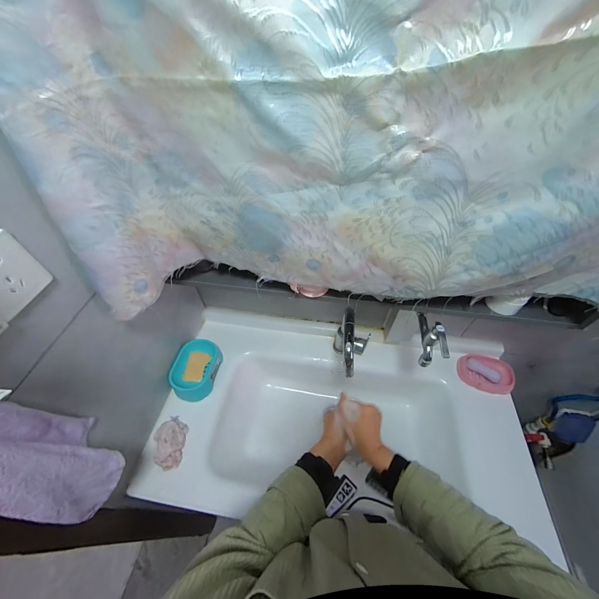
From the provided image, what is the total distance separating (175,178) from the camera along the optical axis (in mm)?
416

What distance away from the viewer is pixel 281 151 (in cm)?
34.4

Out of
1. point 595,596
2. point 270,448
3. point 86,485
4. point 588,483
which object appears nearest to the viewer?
point 595,596

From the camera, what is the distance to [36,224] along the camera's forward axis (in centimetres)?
38.1

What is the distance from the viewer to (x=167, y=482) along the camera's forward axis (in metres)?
0.614

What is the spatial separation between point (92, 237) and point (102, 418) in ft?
1.226

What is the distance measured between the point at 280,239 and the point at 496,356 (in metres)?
0.740

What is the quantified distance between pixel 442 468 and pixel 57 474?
0.813 metres

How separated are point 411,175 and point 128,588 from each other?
1.692 m

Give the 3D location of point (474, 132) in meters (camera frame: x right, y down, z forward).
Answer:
(0.194, -0.185, 0.301)

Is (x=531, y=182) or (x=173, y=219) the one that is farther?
(x=173, y=219)

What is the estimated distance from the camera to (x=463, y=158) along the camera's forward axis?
1.047 ft

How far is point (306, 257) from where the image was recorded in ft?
1.510

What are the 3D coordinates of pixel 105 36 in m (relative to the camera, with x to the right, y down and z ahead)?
(-0.212, -0.287, 0.297)

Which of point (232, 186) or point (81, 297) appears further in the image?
point (81, 297)

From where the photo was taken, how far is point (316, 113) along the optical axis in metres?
0.305

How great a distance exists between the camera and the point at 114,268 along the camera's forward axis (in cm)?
42.5

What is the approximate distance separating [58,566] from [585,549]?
1999 mm

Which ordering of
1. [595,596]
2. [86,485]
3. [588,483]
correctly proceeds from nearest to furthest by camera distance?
1. [595,596]
2. [86,485]
3. [588,483]

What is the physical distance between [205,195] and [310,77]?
228mm

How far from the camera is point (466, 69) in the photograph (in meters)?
0.257

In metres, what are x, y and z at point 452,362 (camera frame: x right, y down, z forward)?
(0.430, 0.178, 0.763)

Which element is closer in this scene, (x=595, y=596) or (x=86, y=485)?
(x=595, y=596)
